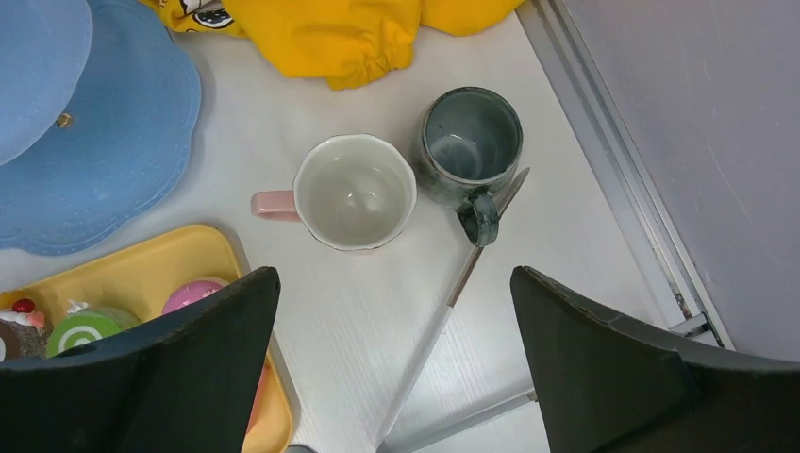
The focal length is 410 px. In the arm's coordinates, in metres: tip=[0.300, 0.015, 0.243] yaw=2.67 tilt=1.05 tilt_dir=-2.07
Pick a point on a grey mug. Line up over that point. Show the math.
Grey mug: pixel (468, 148)
Where the gripper would land: (386, 285)
Error right in the image ≈ 0.079 m
Error up in the image ≈ 0.130 m
Image right, in the arm's axes = (cos(yaw), sin(yaw)) = (cos(2.67), sin(2.67)) = (-0.891, 0.454)
Image up, in the arm's axes = (-sin(yaw), cos(yaw)) = (-0.454, -0.891)
Move = error right × image right + error up × image up = 0.079 × (-0.891, 0.454) + 0.130 × (-0.454, -0.891) = (-0.129, -0.080) m
Goal = tip + move = (0.300, 0.015) + (-0.129, -0.080) = (0.171, -0.065) m
Length of the move = √((-0.129)² + (-0.080)²) = 0.152 m
Lined up already (within 0.02 m)? 0.152 ≥ 0.02, so no
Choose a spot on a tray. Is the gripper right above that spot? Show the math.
Tray: pixel (128, 280)
Where the gripper would land: (386, 285)
Error right in the image ≈ -0.234 m
Error up in the image ≈ 0.005 m
Image right, in the arm's axes = (cos(yaw), sin(yaw)) = (cos(2.67), sin(2.67)) = (-0.891, 0.454)
Image up, in the arm's axes = (-sin(yaw), cos(yaw)) = (-0.454, -0.891)
Move = error right × image right + error up × image up = -0.234 × (-0.891, 0.454) + 0.005 × (-0.454, -0.891) = (0.206, -0.111) m
Goal = tip + move = (0.300, 0.015) + (0.206, -0.111) = (0.506, -0.096) m
Length of the move = √(0.206² + (-0.111)²) = 0.234 m
Lined up (within 0.02 m)? 0.234 ≥ 0.02, so no
